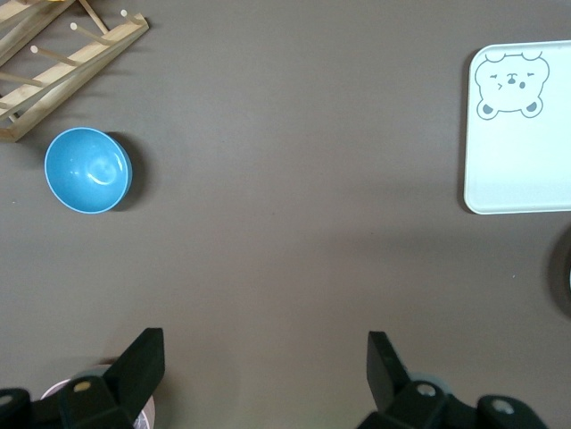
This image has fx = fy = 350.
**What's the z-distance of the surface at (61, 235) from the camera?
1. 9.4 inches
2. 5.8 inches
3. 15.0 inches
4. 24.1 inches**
4. 24.1 inches

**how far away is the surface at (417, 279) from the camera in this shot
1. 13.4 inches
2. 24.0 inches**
2. 24.0 inches

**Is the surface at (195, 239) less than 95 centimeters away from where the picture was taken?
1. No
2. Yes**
2. Yes

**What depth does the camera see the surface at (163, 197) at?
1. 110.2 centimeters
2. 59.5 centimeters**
2. 59.5 centimeters

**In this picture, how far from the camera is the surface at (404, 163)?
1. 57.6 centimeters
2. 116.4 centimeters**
1. 57.6 centimeters

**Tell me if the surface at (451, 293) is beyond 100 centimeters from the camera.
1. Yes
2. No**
2. No

